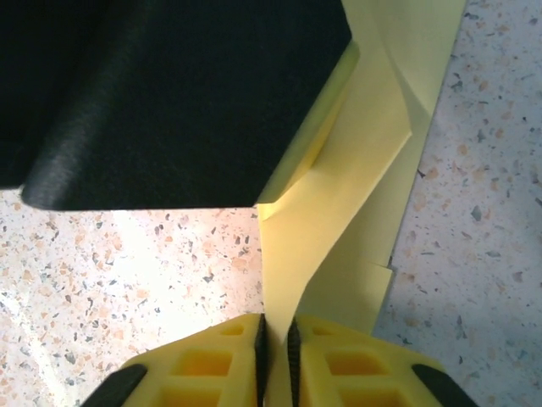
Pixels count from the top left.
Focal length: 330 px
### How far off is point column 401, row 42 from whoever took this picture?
10 centimetres

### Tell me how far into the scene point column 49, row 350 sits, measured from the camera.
12 centimetres

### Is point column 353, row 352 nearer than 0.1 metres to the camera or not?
yes

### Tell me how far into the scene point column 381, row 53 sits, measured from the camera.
10 centimetres

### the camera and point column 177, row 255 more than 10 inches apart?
no

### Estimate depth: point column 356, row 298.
10 centimetres

